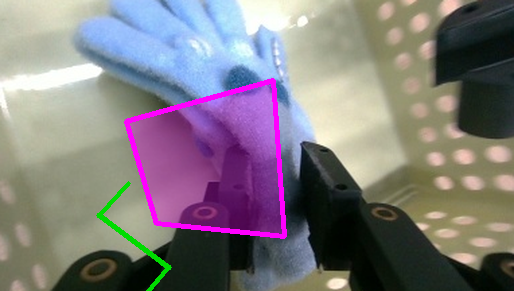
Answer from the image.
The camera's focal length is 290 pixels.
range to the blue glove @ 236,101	8.6 centimetres.
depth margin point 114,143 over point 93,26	4.5 centimetres.
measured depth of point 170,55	8.6 centimetres.
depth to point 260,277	9.1 centimetres.
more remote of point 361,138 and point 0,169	Point 361,138.
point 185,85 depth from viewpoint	8.6 centimetres.
